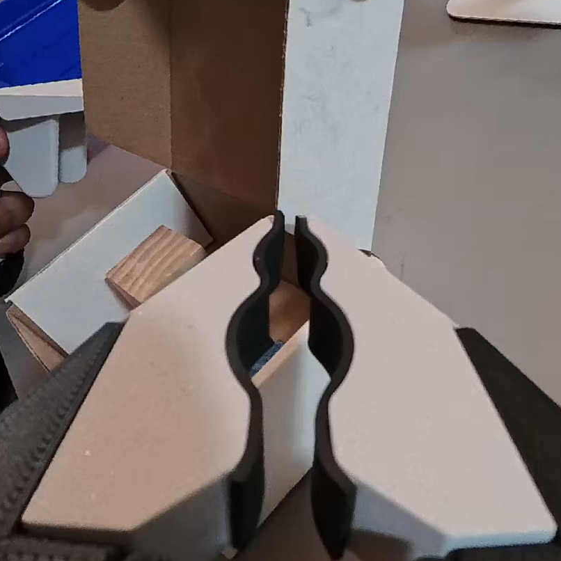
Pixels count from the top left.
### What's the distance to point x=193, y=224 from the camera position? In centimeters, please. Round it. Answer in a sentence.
The estimated depth of point x=193, y=224 from the camera is 30 cm.

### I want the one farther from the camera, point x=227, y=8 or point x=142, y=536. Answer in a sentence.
For point x=227, y=8 versus point x=142, y=536, the deeper object is point x=227, y=8.

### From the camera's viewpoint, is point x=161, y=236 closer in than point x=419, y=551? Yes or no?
No.

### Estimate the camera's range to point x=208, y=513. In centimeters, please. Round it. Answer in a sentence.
The estimated depth of point x=208, y=513 from the camera is 7 cm.

